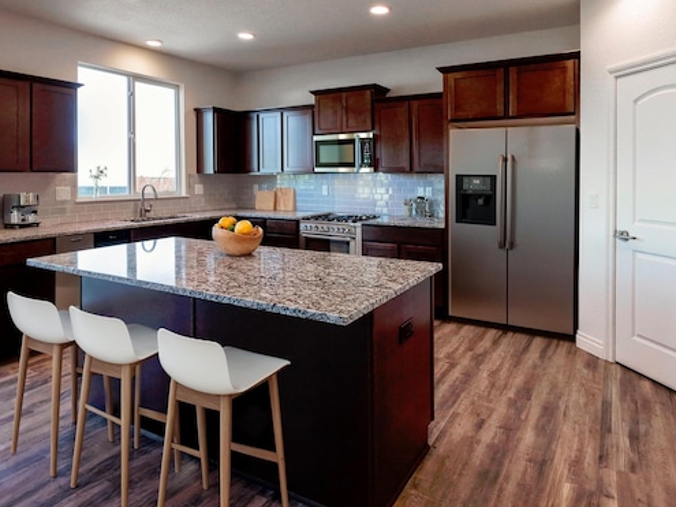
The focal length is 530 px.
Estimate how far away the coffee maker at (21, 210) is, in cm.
427.3
